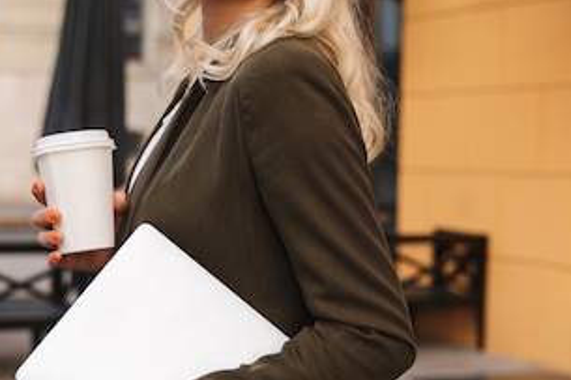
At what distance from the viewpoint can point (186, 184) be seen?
1472mm

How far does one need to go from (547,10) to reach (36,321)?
3.60m

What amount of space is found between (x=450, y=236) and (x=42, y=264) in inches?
203

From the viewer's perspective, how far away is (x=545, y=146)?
7.65m

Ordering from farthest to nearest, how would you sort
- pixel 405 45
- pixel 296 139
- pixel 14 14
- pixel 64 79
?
pixel 14 14, pixel 405 45, pixel 64 79, pixel 296 139

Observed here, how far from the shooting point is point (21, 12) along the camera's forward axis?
849 inches

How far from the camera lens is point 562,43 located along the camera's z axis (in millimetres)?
7538

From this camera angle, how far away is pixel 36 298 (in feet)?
24.4

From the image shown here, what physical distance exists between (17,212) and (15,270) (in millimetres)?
6462

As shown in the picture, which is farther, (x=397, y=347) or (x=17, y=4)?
(x=17, y=4)

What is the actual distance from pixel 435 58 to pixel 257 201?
24.3 feet

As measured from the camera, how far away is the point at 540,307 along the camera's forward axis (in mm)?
7748

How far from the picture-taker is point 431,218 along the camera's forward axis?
881 centimetres

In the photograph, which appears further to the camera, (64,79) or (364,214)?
(64,79)

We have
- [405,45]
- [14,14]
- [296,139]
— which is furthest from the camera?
[14,14]

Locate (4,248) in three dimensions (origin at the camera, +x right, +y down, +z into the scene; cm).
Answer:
(-155, 32, 672)

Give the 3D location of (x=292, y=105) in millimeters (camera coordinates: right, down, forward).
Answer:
(8, -96, 1404)

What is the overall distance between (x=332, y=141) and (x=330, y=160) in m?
0.02

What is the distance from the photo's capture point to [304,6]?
5.03ft

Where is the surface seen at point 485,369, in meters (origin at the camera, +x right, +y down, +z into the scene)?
(1.19, 1.08, 7.51)

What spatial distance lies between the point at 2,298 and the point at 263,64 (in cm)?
570

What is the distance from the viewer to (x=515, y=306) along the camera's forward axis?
26.0 ft

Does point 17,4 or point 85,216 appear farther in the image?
point 17,4
